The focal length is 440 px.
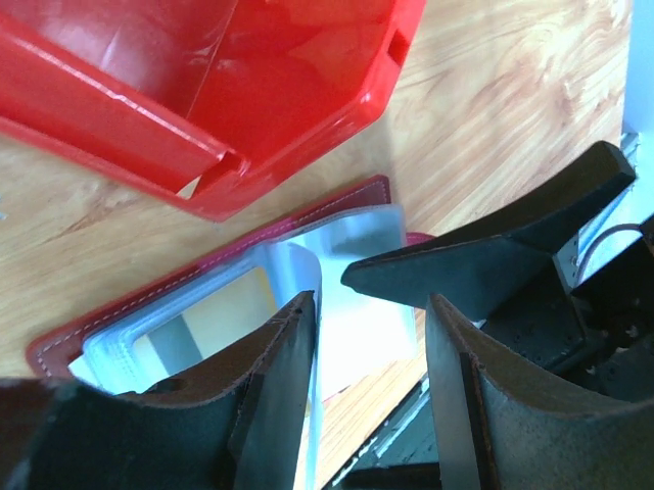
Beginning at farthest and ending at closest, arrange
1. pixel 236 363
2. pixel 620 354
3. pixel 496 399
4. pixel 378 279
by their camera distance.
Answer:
pixel 378 279 > pixel 620 354 > pixel 236 363 > pixel 496 399

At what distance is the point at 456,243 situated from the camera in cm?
17.7

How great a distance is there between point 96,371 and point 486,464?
0.129 meters

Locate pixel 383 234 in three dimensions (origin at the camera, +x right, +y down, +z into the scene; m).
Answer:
(0.027, -0.005, 0.206)

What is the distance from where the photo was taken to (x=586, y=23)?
1.147 feet

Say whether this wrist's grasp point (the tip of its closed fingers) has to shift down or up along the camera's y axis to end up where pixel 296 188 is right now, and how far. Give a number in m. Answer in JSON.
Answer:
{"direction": "up", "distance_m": 0.044}

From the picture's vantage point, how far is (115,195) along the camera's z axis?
5.85 inches

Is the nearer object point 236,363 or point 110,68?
point 236,363

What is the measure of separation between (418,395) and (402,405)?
0.051 feet

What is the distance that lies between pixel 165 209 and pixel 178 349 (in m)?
0.050

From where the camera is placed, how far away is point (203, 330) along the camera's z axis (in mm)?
167

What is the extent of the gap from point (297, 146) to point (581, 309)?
0.132 metres

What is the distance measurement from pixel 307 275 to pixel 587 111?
1.156 feet

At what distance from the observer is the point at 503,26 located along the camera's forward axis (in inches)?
10.61

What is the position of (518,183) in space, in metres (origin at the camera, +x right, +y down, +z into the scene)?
(0.151, -0.049, 0.333)

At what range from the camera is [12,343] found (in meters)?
0.140

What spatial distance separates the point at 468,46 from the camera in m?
0.251

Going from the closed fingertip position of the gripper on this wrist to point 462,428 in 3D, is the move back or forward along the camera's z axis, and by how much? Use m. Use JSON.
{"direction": "back", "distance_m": 0.064}

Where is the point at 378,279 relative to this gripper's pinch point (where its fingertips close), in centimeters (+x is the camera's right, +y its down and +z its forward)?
(0.9, -0.4, 4.4)

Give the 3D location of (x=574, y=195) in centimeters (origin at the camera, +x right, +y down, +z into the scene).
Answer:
(9.5, -1.9, 15.9)

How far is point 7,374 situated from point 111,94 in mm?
95

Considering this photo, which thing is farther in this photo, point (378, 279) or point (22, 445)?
point (378, 279)

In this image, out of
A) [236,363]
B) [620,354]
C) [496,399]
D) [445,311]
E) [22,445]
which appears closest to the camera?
[22,445]

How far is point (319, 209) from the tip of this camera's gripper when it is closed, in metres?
0.066

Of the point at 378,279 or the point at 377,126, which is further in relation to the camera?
the point at 377,126

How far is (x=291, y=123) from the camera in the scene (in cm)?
11.7

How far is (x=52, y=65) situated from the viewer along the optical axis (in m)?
0.095
